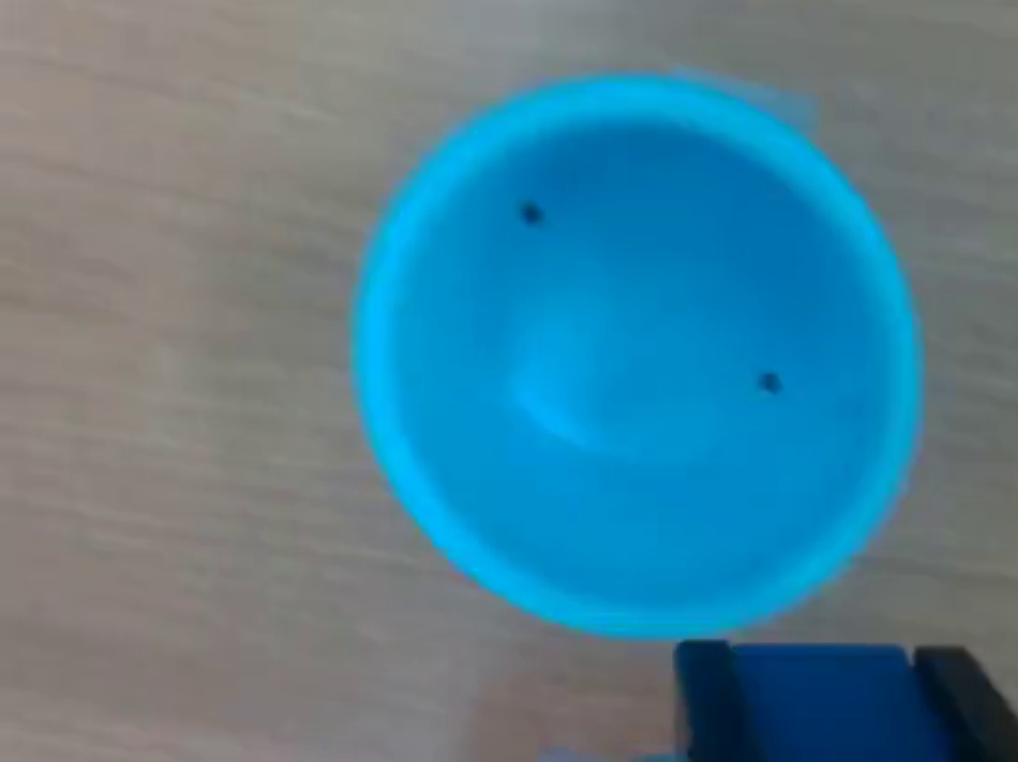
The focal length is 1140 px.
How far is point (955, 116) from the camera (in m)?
0.255
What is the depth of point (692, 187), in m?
0.261
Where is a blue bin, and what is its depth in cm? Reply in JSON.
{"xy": [637, 352], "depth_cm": 27.2}
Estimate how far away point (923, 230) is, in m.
0.262
